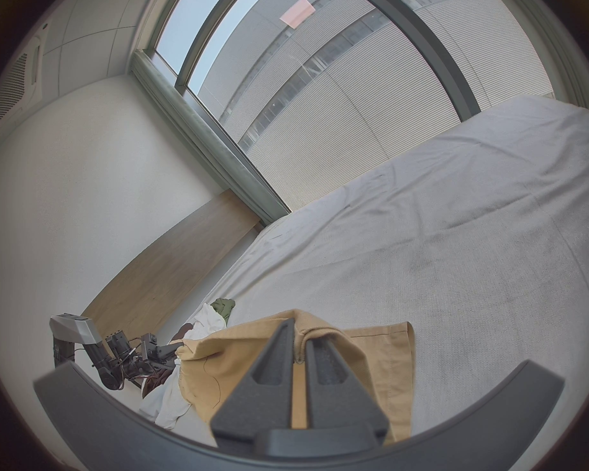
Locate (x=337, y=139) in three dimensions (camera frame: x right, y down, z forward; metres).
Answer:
(0.262, -0.579, 0.902)

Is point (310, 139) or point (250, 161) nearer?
point (310, 139)

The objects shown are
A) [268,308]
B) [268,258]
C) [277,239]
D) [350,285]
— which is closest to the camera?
[350,285]

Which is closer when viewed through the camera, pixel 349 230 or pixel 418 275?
pixel 418 275

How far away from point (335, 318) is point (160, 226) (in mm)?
1232

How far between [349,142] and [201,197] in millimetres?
1166

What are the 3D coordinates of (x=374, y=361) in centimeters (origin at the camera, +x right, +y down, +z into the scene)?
(8.6, 13.6, 14.2)

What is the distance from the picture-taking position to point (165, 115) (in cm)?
105.5

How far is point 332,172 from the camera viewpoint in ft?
3.40

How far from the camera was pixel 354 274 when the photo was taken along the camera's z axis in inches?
11.91

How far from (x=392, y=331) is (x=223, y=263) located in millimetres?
1193

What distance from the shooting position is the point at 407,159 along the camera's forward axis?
0.55 meters

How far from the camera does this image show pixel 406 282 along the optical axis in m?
0.21

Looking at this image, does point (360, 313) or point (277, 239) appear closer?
point (360, 313)

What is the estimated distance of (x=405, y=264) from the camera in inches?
9.15

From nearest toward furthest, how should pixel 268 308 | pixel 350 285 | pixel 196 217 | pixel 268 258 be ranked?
pixel 350 285 → pixel 268 308 → pixel 268 258 → pixel 196 217

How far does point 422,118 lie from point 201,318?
1.36 m

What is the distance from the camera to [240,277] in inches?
30.35

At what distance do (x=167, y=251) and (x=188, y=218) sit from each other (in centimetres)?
27.9

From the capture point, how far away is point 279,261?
23.72 inches

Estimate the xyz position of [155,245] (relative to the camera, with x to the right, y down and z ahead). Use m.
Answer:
(-0.877, 0.067, 0.863)

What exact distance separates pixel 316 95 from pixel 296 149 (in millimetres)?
379

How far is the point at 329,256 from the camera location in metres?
0.41
